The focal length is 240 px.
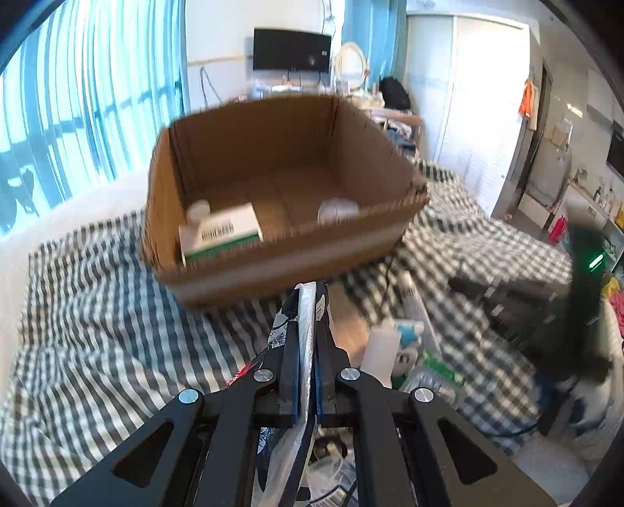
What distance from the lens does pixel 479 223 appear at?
335 mm

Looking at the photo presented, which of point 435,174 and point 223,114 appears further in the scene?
point 435,174

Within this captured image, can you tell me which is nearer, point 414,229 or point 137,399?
point 137,399

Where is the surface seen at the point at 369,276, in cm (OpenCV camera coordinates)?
(8.4, 1.1, 29.5)

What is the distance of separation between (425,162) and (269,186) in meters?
0.346

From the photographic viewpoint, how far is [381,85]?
1842mm

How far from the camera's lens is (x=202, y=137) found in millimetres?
272

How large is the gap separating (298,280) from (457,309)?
7.33 inches

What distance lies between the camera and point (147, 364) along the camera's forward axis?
20.6cm

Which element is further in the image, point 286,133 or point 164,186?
point 286,133

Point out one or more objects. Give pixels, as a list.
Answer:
- pouch (307, 311)

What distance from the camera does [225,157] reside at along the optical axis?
32.0cm

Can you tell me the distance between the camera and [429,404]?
61mm

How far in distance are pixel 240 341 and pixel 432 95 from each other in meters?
2.689

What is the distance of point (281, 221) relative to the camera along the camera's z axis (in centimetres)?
34.0

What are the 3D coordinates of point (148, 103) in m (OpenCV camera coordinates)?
(-1.251, -1.335, 1.297)

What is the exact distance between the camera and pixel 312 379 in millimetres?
84

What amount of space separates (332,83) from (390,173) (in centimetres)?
209.1
